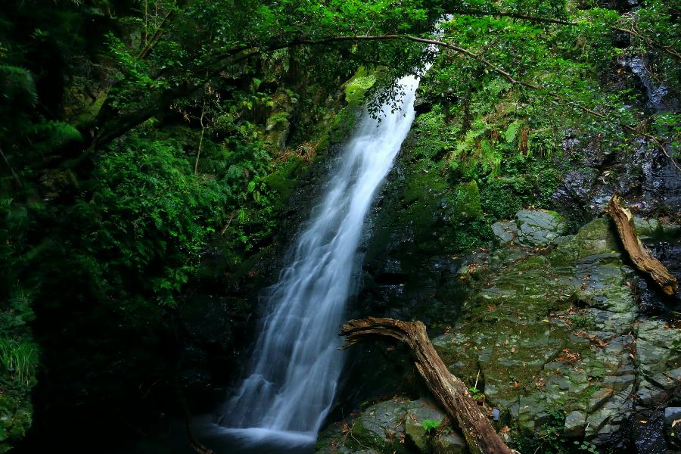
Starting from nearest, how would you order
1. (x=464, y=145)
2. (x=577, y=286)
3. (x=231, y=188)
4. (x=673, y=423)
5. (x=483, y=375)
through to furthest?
(x=673, y=423)
(x=483, y=375)
(x=577, y=286)
(x=464, y=145)
(x=231, y=188)

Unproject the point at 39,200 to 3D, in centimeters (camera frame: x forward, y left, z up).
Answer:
(607, 469, 42)

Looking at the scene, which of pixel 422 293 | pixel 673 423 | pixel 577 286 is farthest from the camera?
pixel 422 293

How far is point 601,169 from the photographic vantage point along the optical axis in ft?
25.2

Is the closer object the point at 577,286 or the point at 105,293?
the point at 577,286

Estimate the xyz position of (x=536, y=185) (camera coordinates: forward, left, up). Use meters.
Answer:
(7.89, -3.97, 0.84)

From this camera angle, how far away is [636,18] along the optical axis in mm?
5664

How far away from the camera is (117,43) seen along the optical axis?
6.09m

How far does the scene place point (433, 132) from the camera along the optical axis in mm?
10086

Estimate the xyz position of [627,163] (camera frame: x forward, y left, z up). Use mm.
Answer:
(7465, -5505, 1226)

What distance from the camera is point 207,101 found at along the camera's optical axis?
36.3ft

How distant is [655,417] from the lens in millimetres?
3709

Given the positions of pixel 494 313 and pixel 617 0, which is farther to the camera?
pixel 617 0

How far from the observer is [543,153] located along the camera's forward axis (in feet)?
27.0

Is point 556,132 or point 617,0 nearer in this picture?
point 556,132

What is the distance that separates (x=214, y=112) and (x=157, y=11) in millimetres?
3893

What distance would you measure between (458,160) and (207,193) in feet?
20.6

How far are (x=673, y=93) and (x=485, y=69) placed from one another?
5.67m

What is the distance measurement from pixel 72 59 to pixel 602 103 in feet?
25.1

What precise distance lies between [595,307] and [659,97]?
563 centimetres

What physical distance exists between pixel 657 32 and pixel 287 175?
8.97 metres

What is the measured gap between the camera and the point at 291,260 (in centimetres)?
988

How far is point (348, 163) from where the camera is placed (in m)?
11.9
